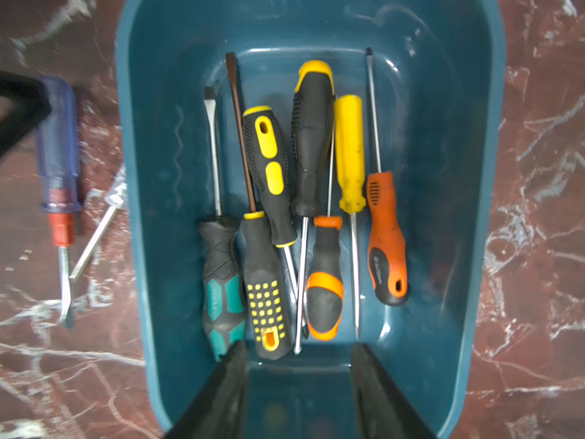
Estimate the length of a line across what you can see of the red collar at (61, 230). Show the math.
True span ≈ 2.2 cm
Edge pixels: (61, 213), (61, 246)
Span in pixels = 246 - 213 = 33 px
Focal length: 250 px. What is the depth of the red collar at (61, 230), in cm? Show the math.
Distance from the camera = focal length · true span / span in pixels = 250 · 2.2 / 33 = 16.7 cm
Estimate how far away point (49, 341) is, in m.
0.20
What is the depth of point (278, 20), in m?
0.14
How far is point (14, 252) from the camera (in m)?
0.19
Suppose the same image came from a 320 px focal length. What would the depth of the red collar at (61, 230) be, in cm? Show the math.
Distance from the camera = focal length · true span / span in pixels = 320 · 2.2 / 33 = 21.3 cm
